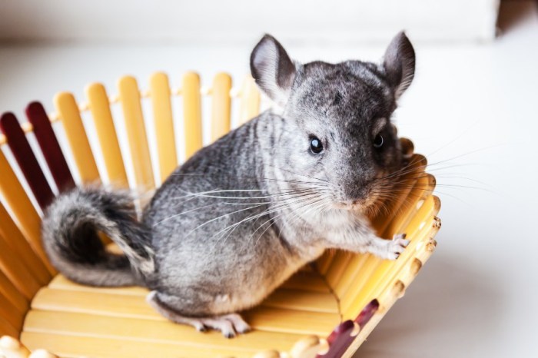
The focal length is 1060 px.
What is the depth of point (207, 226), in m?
0.550
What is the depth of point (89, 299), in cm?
59.2
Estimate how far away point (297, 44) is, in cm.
83.4
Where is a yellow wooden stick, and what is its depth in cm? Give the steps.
Position in the image: (136, 132)
Endpoints: (125, 76), (146, 190)
Apparent span = √((146 - 125)² + (190 - 76)²) = 116 px
Physical span ≈ 7.0 cm
Depth = focal length · physical span / apparent span = 1060 · 7.0 / 116 = 64.0 cm
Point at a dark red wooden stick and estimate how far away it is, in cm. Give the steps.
Position in the image: (50, 146)
Endpoints: (31, 102), (68, 189)
Apparent span = √((68 - 31)² + (189 - 102)²) = 95 px
Physical span ≈ 5.5 cm
Depth = focal length · physical span / apparent span = 1060 · 5.5 / 95 = 61.4 cm
